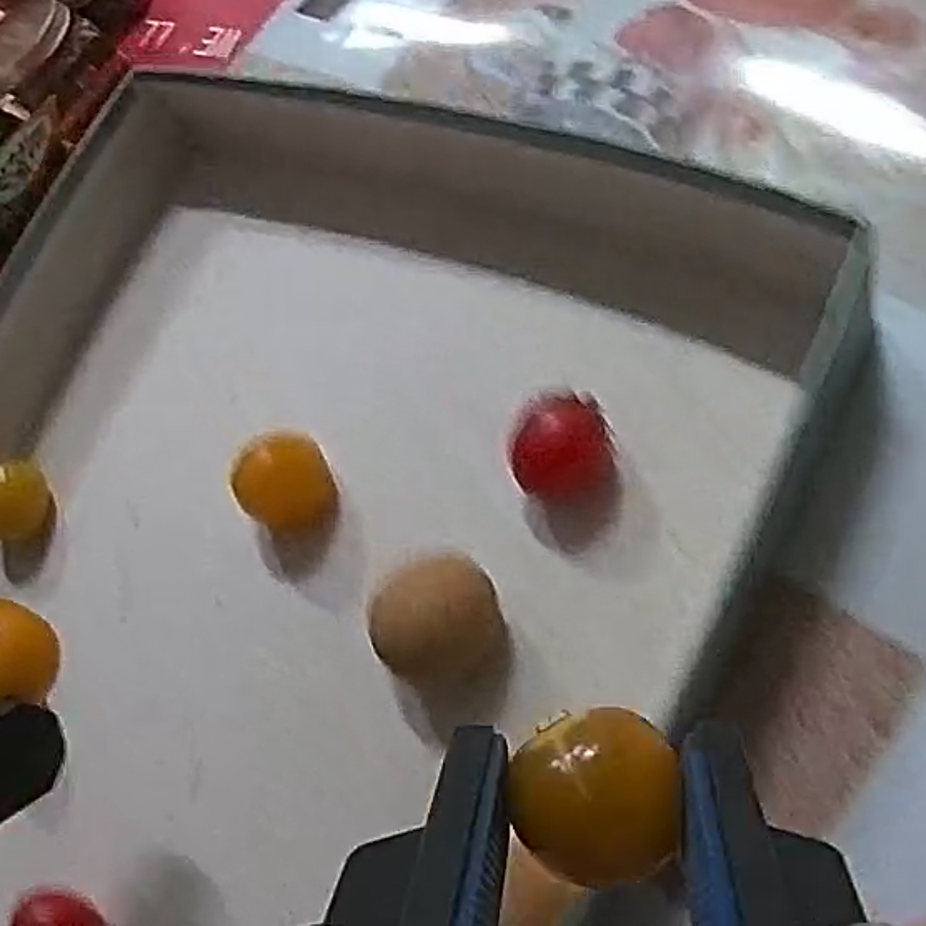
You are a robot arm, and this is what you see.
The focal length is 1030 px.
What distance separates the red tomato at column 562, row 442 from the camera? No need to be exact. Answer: 20 cm from the camera.
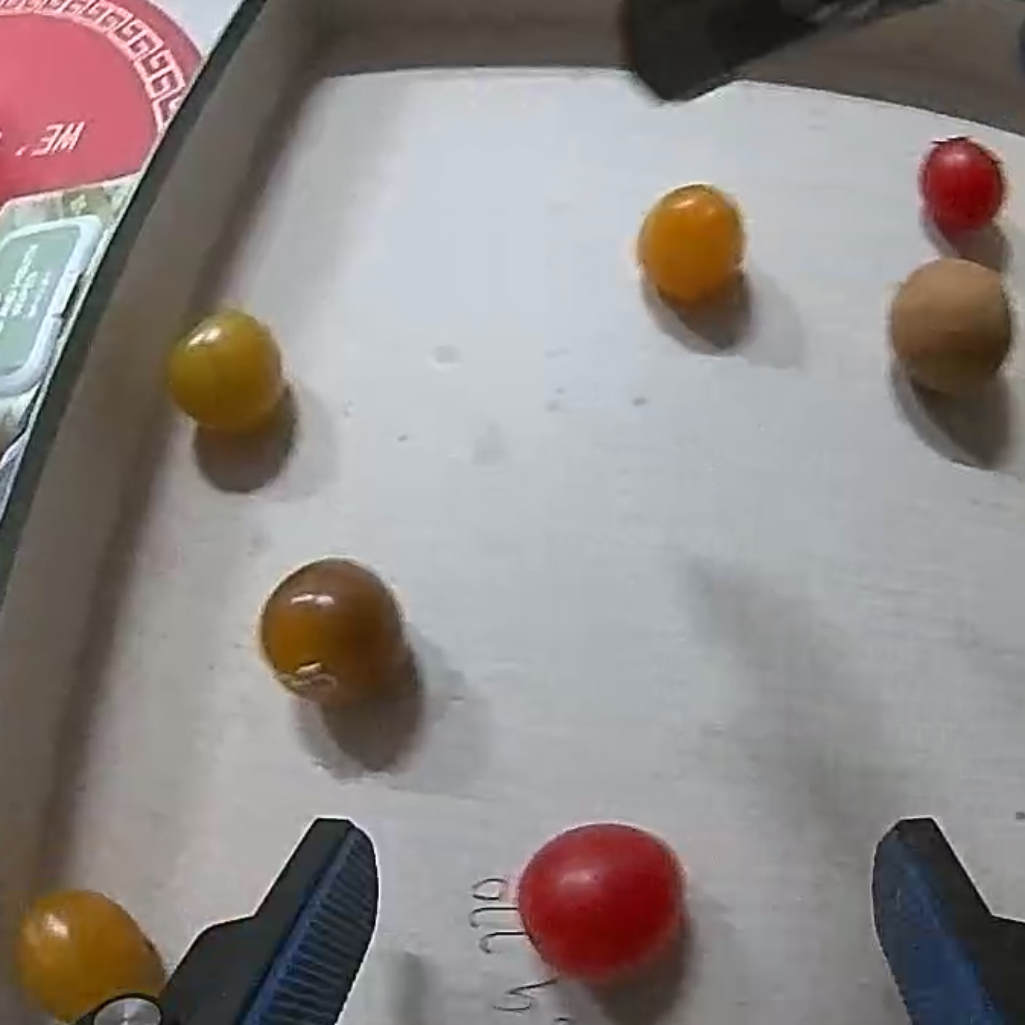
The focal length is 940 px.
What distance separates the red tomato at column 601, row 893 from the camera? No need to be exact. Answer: 12 cm from the camera.
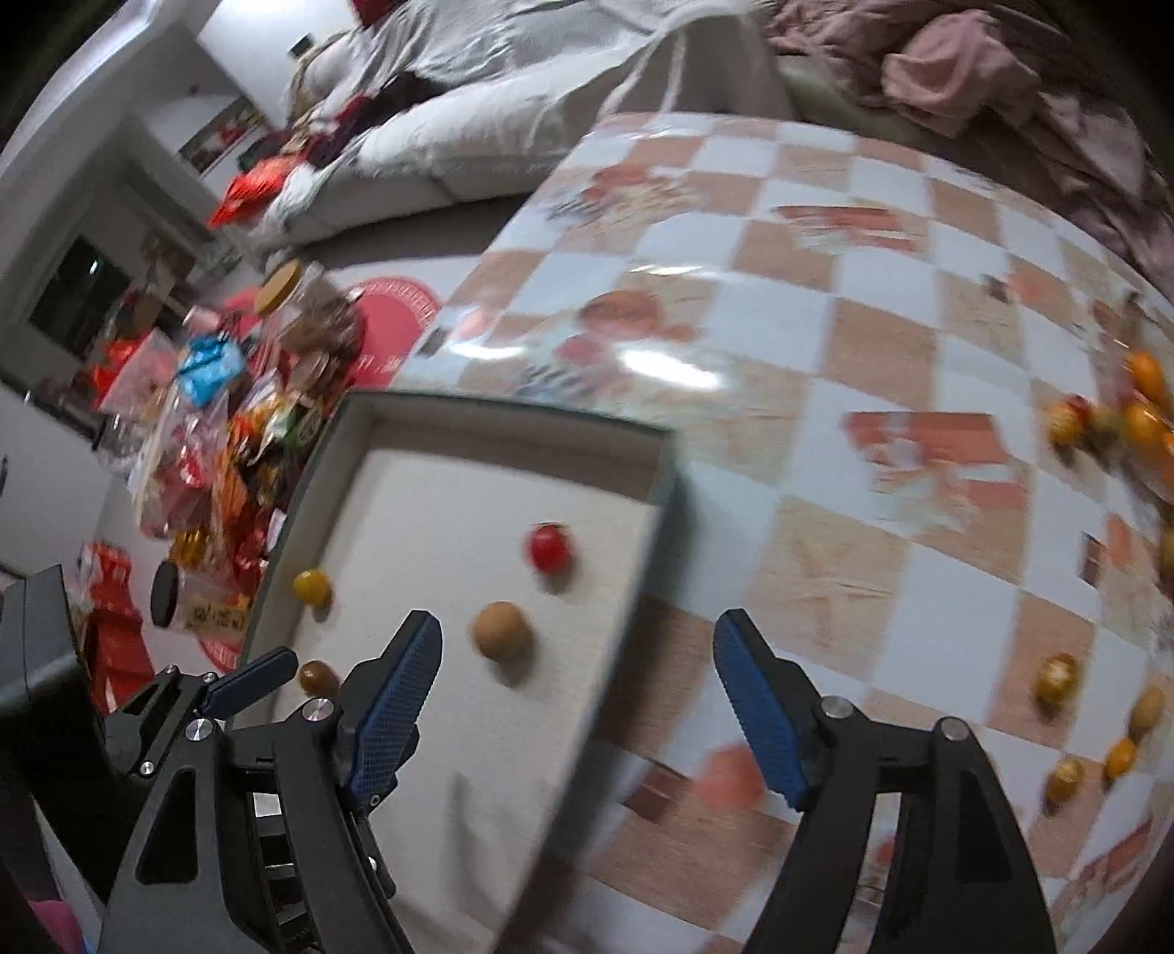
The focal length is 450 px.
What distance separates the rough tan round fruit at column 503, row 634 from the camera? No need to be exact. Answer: 18 cm from the camera.
